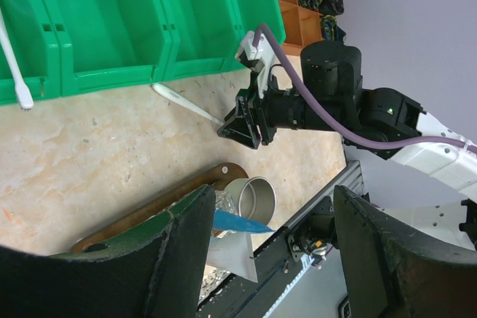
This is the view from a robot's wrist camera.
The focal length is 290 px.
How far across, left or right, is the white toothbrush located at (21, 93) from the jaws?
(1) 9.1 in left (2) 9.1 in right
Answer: (1)
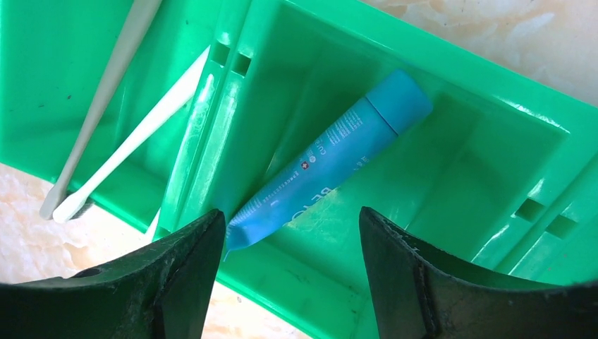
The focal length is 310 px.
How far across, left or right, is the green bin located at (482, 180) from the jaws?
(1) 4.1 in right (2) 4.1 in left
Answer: (1)
